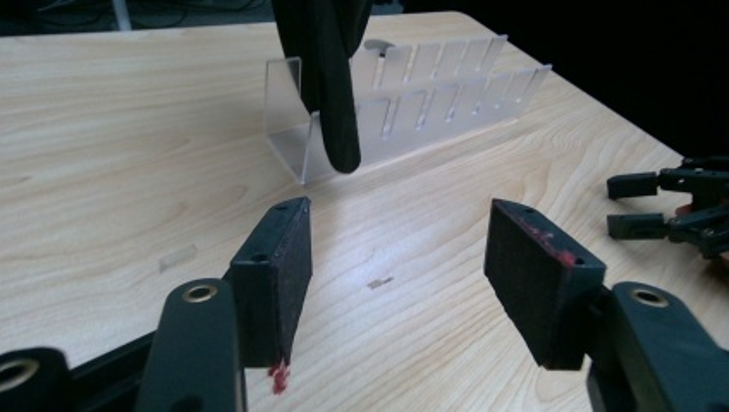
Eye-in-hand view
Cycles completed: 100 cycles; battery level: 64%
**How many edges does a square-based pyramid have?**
Eight edges.

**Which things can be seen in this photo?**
A black gripper with two jaws, a clear slotted rack, a black object reaching in from above, and further black mechanical fingers at the right are visible on a pale wooden surface.

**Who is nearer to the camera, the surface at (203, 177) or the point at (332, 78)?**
The point at (332, 78), it seems.

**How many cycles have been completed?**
100 cycles.

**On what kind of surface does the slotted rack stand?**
It stands on a tabletop with a light wood-grain finish.

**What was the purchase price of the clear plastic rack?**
It cannot be determined from the photo.

